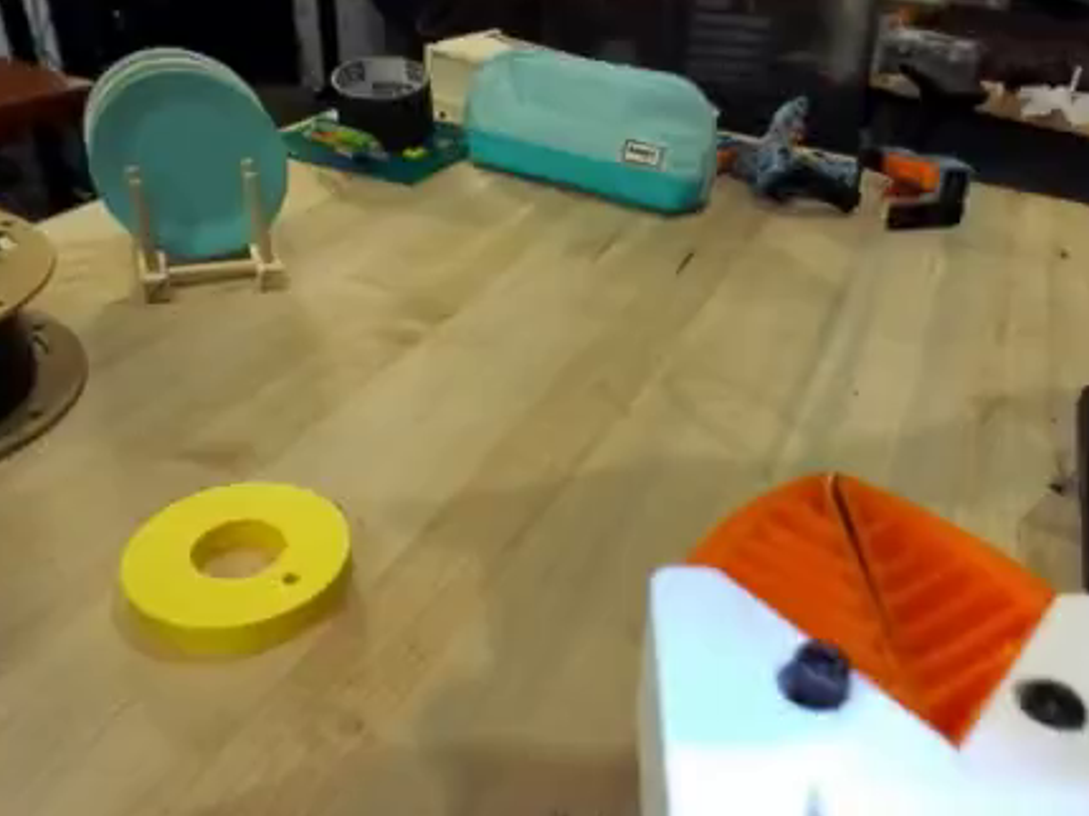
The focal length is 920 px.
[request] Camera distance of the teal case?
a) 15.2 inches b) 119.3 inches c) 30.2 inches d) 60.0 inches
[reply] c)
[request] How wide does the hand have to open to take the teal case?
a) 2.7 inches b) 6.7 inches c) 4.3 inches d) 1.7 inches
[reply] c)
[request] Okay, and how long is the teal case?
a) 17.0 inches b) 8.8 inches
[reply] b)
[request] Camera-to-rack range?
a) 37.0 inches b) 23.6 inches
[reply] b)
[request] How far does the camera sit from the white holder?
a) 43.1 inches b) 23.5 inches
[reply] b)
